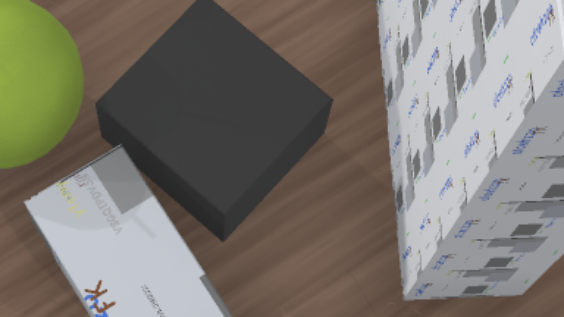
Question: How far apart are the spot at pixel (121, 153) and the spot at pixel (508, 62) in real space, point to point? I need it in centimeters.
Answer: 23.7

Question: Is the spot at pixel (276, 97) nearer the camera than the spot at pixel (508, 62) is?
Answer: Nope.

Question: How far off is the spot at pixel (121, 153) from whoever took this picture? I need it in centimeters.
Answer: 62.2

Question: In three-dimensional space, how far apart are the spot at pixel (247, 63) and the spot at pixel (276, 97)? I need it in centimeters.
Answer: 2.0

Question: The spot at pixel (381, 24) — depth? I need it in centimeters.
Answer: 67.9

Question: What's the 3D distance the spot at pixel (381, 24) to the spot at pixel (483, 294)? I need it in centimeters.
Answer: 13.5

